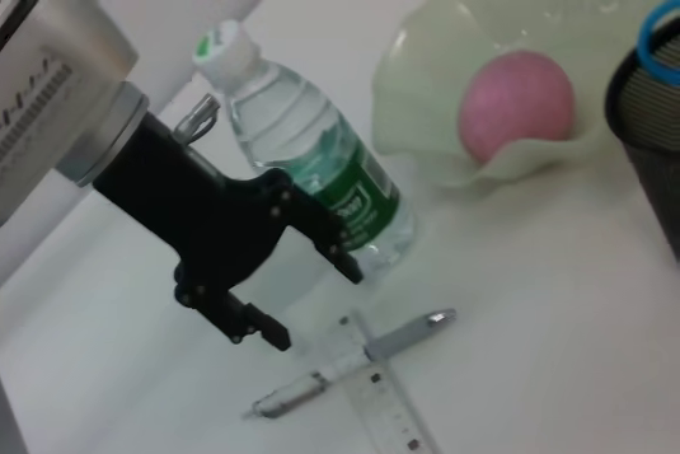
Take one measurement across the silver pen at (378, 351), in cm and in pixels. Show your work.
Actual size ≈ 14.6 cm
Endpoints: (251, 418), (455, 311)
Size in the image = √((455 − 251)² + (418 − 311)²) = 230 px
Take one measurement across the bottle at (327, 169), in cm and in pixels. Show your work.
Actual size ≈ 17.8 cm
Endpoints: (200, 42), (406, 248)
Size in the image = √((406 − 200)² + (248 − 42)²) = 291 px
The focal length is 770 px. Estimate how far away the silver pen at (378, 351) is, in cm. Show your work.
Distance from the camera = focal length × actual size ÷ size in the image = 770 × 14.6 ÷ 230 = 48.9 cm
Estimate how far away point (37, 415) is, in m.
0.650
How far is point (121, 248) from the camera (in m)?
0.731
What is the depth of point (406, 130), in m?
0.493
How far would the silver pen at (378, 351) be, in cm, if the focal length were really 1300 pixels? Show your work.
Distance from the camera = focal length × actual size ÷ size in the image = 1300 × 14.6 ÷ 230 = 82.5 cm
